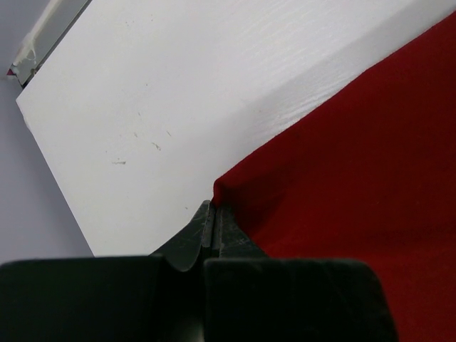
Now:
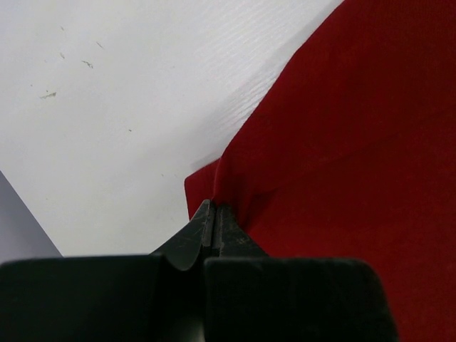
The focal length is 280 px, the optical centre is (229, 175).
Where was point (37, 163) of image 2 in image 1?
[101, 212]
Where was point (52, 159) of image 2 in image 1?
[114, 213]
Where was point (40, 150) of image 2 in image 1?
[105, 203]
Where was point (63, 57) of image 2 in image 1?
[136, 136]
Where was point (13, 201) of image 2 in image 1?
[77, 236]
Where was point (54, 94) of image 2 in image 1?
[124, 162]
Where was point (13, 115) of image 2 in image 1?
[88, 170]
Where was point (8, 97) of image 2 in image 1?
[85, 156]
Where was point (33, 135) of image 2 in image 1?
[102, 189]
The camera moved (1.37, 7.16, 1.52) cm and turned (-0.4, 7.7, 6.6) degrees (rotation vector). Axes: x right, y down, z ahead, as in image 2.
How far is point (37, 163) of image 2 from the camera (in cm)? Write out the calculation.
Same point in image 1: (101, 212)
Lens distortion: small
With the camera's turn undone = (101, 212) rotated by (0.4, -7.7, -6.6) degrees = (58, 230)
Disparity in y = 230 - 163 = 67 px
Pixels from centre = 230 - 175 = 55 px
Depth = (focal length · move down - pixels from centre · move ahead) / disparity = (280 · 7.16 - 55 · 1.52) / 67 = (2004.8 - 83.6) / 67 = 1921.2 / 67 = 28.7 cm
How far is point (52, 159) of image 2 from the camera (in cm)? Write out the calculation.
Same point in image 1: (114, 213)
Lens distortion: small
With the camera's turn undone = (114, 213) rotated by (0.4, -7.7, -6.6) degrees = (73, 230)
Disparity in y = 230 - 159 = 71 px
Pixels from centre = 230 - 175 = 55 px
Depth = (focal length · move down - pixels from centre · move ahead) / disparity = (280 · 7.16 - 55 · 1.52) / 71 = (2004.8 - 83.6) / 71 = 1921.2 / 71 = 27.1 cm
